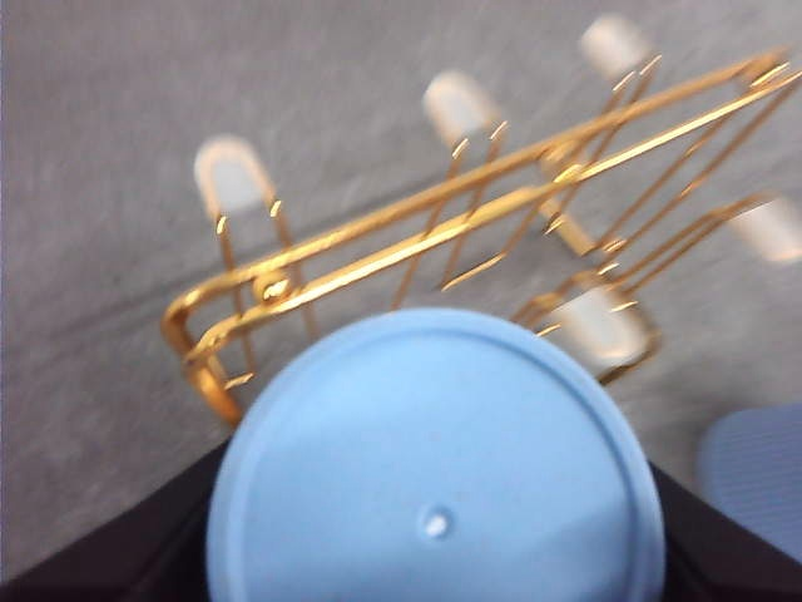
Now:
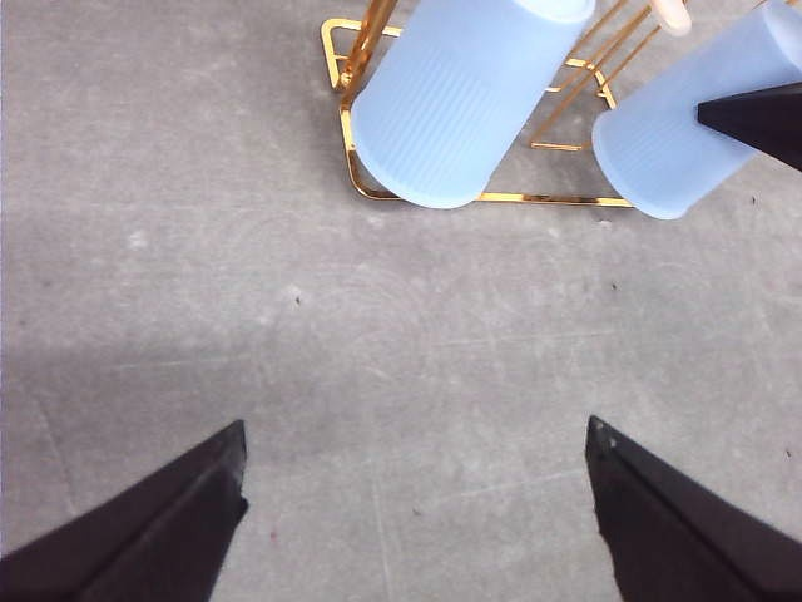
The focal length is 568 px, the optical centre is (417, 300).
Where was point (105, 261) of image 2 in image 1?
out of view
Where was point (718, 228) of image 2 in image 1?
[771, 319]
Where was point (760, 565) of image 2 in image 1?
on the gripper
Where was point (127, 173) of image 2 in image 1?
out of view
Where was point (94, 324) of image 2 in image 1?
out of view
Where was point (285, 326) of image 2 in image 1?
out of view
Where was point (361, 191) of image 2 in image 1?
hidden
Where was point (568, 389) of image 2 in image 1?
out of view
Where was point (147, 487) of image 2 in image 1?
on the gripper
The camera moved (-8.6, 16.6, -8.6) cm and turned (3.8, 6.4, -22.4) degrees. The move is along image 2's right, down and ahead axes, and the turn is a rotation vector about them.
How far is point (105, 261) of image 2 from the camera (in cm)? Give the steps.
Same point in image 1: out of view, so can't triangulate
Depth ~ 26.6 cm
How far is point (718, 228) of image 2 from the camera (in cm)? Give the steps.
Same point in image 1: (771, 319)
Lens distortion: small
Corrected for the turn = (771, 319) rotated by (-3.8, -6.4, 22.4) degrees = (655, 470)
Disparity in y = 470 - 228 = 242 px
Pixels from centre = 470 - 300 = 170 px
Depth = (focal length * move down - pixels from centre * move ahead) / disparity = (568 * 16.6 - 170 * (-8.6)) / 242 = (9428.8 - (-1462)) / 242 = 10890.8 / 242 = 45.0 cm
